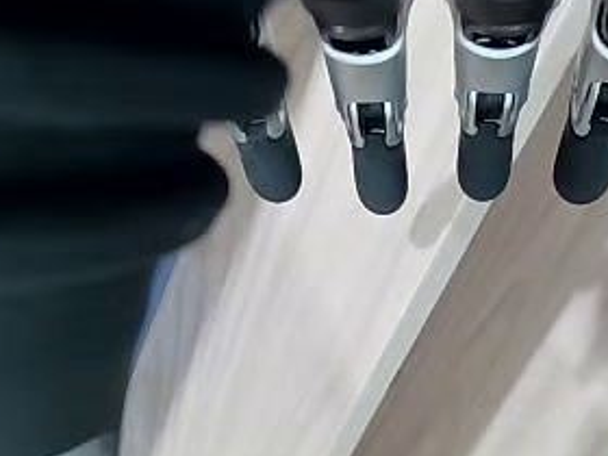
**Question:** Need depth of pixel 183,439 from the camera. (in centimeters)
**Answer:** It's roughly 32.7 centimeters from the lens.

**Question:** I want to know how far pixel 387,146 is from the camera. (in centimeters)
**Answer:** I'd estimate 16.4 centimeters.

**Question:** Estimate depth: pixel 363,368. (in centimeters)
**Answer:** Looks like 25.7 centimeters.

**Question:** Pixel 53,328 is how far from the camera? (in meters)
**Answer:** The camera is 0.062 meters from pixel 53,328.

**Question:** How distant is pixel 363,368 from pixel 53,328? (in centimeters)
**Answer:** Straight line: 20.5 centimeters.

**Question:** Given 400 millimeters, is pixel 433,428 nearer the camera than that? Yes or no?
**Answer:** No

